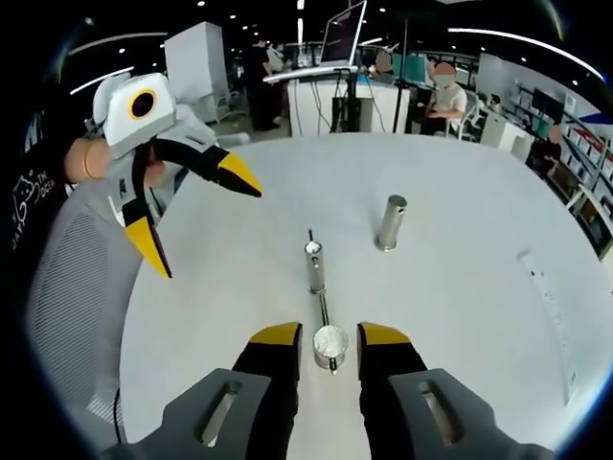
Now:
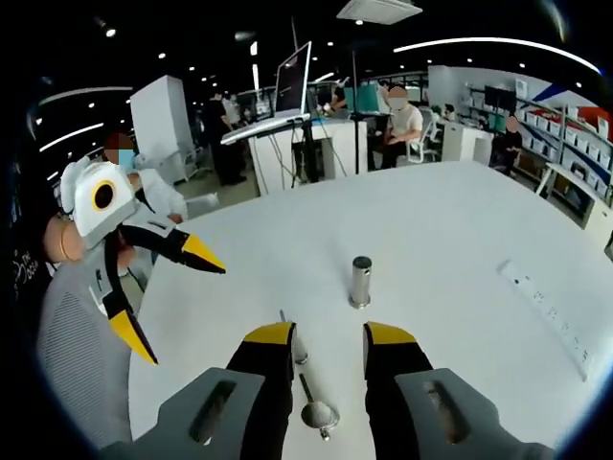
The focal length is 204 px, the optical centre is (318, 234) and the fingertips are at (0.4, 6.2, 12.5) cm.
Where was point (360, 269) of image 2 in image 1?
[395, 207]
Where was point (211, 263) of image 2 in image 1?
[247, 183]
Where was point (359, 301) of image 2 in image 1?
[385, 243]
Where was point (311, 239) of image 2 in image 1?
[345, 180]
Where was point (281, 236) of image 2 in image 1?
[315, 173]
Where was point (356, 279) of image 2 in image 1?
[388, 218]
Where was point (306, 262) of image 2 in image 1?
[338, 200]
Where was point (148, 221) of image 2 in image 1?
[186, 136]
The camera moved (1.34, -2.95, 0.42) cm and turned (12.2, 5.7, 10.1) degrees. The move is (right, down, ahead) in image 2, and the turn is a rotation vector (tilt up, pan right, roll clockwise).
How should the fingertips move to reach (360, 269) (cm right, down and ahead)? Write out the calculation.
Match in image 1: (395, 207)
Lens distortion: too large to triangulate
Depth by eye ≈ 19.2 cm
Right of the camera ≈ 4.1 cm
Down from the camera ≈ 3.4 cm
Offset = (right, down, depth) - fingertips = (4.1, 3.4, 19.2) - (0.4, 6.2, 12.5) = (3.7, -2.8, 6.7) cm
Is that point where the fingertips would close? no
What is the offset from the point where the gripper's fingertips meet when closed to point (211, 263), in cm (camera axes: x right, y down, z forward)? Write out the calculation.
Match in image 1: (247, 183)
Lens distortion: too large to triangulate
Depth by eye ≈ 16.6 cm
Right of the camera ≈ -9.8 cm
Down from the camera ≈ 2.6 cm
Offset = (right, down, depth) - fingertips = (-9.8, 2.6, 16.6) - (0.4, 6.2, 12.5) = (-10.2, -3.6, 4.1) cm
Is that point where the fingertips would close? no
